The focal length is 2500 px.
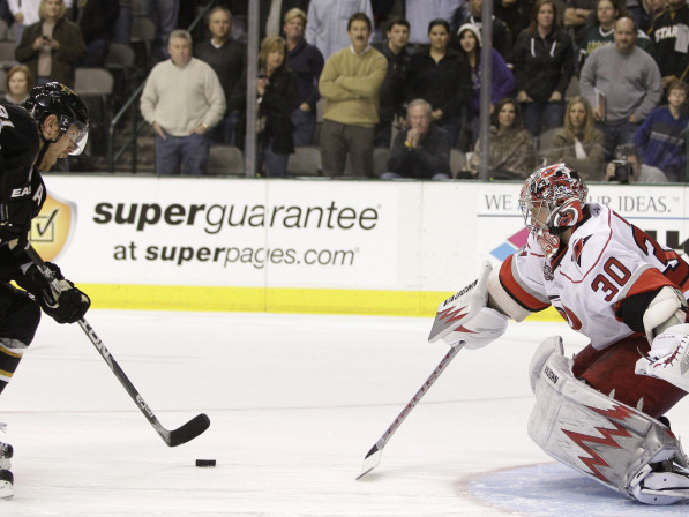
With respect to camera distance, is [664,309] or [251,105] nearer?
[664,309]

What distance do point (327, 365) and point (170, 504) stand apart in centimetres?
542

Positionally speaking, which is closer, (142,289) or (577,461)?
(577,461)

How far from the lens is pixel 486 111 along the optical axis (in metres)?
16.4

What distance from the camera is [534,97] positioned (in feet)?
54.4

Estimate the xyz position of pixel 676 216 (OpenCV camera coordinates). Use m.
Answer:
(2.05, -0.26, 15.44)

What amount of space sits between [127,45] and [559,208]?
1170cm

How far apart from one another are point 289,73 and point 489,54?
1.41 m

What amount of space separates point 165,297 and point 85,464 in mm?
9174

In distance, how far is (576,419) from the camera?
6234mm

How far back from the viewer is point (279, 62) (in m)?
16.9

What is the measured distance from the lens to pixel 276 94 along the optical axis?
55.6 ft

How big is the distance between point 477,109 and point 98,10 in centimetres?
308

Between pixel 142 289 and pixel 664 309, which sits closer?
pixel 664 309

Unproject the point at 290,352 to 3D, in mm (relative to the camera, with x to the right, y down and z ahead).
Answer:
(-266, 462, 12271)

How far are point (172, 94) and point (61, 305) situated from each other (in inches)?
415

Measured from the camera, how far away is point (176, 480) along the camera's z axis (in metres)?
6.65

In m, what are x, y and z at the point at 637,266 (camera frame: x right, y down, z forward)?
(0.73, 0.02, 6.21)

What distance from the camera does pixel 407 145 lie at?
16510mm

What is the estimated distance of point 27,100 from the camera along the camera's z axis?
22.2 ft

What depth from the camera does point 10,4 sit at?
59.3 ft
